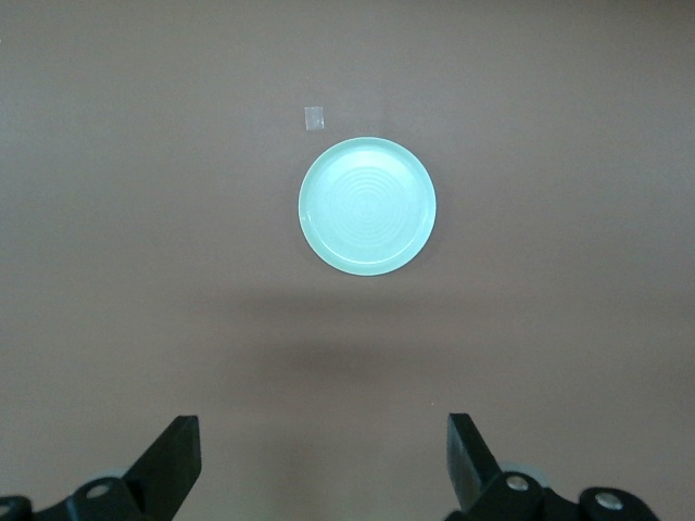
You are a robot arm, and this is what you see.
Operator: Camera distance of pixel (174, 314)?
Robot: Somewhere near 0.607 metres.
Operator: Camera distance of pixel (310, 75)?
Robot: Somewhere near 0.552 metres.
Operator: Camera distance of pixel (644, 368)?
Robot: Somewhere near 0.611 metres.
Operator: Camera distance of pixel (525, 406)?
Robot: Somewhere near 0.622 metres.
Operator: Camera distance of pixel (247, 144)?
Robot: Somewhere near 0.568 metres.
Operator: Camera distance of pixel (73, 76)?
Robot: Somewhere near 0.556 metres.
